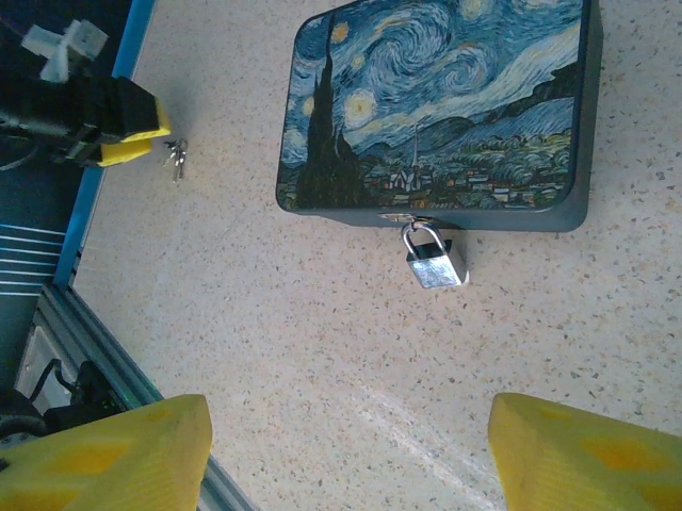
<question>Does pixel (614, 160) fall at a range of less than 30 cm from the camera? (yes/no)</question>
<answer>yes</answer>
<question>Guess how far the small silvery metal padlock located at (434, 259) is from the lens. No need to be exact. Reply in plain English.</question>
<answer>I'd estimate 25 cm.</answer>
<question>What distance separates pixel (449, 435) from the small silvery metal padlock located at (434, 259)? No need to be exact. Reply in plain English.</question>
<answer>I get 11 cm.</answer>
